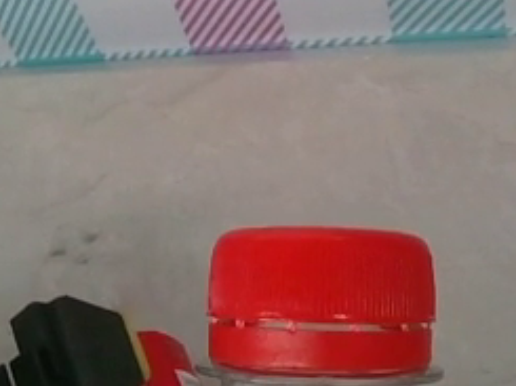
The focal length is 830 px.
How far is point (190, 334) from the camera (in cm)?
51.4
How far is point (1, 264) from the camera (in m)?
0.59
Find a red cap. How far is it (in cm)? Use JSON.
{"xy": [304, 298], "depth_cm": 9.5}
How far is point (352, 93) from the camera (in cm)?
61.5
